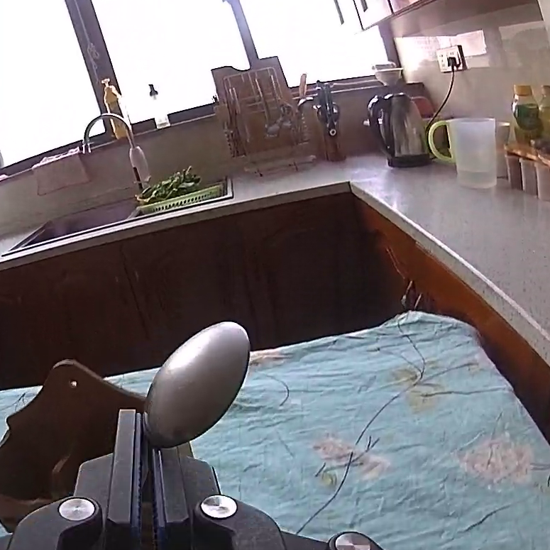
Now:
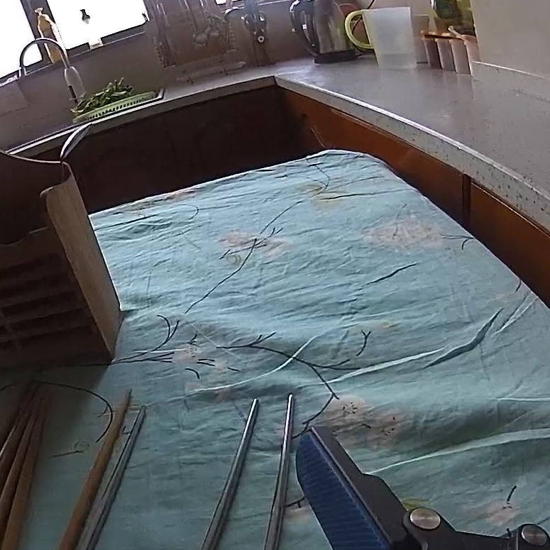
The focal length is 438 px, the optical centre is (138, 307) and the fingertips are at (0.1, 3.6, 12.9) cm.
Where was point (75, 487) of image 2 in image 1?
out of view
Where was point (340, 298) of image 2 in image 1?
out of view
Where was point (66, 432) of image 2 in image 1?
out of view
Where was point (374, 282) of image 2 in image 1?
[465, 530]
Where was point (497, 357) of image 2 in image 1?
out of view
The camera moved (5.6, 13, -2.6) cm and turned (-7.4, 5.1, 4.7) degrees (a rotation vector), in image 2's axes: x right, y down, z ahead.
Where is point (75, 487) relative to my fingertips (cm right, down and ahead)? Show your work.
Same point in image 1: out of view, so can't triangulate
Depth ≈ 22.8 cm
Right of the camera ≈ -3.5 cm
Down from the camera ≈ 10.0 cm
Offset = (right, down, depth) - fingertips = (-3.5, 10.0, 22.8) - (0.1, 3.6, 12.9) = (-3.6, 6.4, 9.9) cm
Would closing now pinch that exact spot? no
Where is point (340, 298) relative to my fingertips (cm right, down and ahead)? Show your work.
Same point in image 1: out of view, so can't triangulate
Depth ≈ 28.3 cm
Right of the camera ≈ 14.1 cm
Down from the camera ≈ -0.7 cm
Offset = (right, down, depth) - fingertips = (14.1, -0.7, 28.3) - (0.1, 3.6, 12.9) = (14.0, -4.3, 15.4) cm
Would closing now pinch that exact spot? no
